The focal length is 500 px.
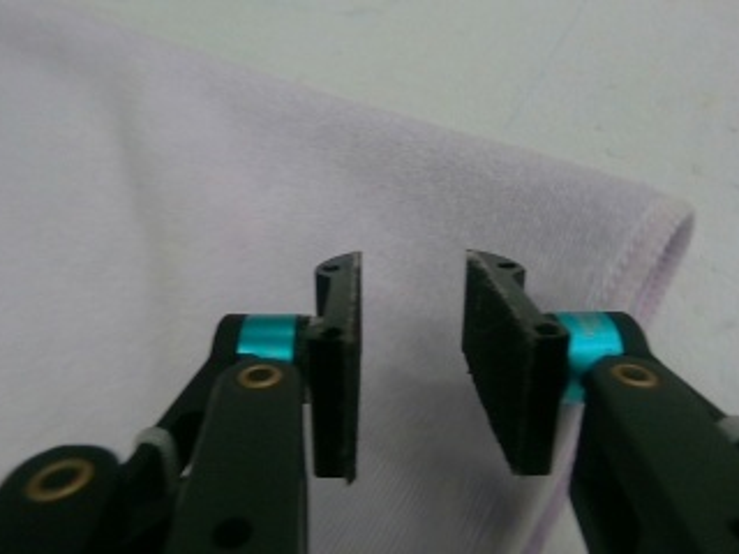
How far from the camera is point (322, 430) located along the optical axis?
7.5 centimetres

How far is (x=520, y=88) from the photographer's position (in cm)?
17.9

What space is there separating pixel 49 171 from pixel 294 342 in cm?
16.4

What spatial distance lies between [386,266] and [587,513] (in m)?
0.079

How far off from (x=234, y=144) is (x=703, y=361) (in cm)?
15.9

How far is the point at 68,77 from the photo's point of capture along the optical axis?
0.224m

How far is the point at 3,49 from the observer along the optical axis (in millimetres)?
246

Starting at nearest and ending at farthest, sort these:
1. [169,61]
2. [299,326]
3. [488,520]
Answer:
[299,326]
[488,520]
[169,61]

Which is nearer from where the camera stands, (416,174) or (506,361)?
(506,361)

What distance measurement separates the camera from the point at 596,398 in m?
0.067

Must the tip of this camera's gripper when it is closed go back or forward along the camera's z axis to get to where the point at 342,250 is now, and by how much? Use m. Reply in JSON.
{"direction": "forward", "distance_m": 0.032}

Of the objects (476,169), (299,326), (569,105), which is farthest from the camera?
(569,105)

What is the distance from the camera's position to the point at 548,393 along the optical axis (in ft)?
0.237

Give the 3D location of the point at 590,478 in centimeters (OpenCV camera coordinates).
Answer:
(3.0, 2.8, 6.9)

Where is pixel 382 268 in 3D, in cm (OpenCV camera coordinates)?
(0.3, -0.2, 13.6)

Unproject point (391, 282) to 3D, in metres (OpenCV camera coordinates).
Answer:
(0.006, 0.001, 0.132)

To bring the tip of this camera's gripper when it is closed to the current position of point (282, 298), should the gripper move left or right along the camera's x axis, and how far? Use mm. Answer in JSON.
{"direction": "left", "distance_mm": 31}

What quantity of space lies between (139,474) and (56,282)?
0.421 ft

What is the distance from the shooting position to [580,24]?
194 millimetres

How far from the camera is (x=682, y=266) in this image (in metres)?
0.134

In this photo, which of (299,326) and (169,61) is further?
(169,61)

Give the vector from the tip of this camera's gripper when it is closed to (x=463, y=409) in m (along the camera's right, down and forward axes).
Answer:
(0.015, 0.026, 0.009)

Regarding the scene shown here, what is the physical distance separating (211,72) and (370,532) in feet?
0.593

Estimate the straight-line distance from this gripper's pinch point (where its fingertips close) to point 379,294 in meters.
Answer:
0.022

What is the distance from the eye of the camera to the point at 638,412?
61 mm

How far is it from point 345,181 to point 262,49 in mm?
94

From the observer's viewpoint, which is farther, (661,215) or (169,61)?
(169,61)
